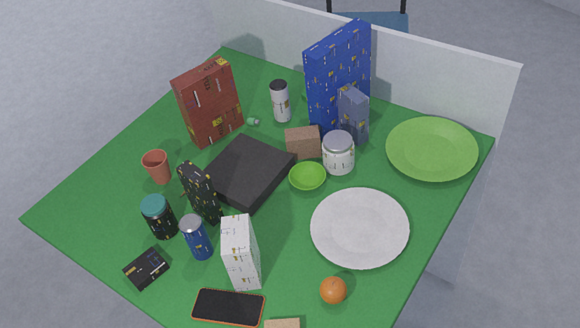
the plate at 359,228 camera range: 4 ft
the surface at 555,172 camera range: 8 ft
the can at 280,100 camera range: 5 ft
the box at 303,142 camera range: 4 ft
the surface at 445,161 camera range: 4 ft
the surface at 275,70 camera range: 5 ft
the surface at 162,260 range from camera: 4 ft
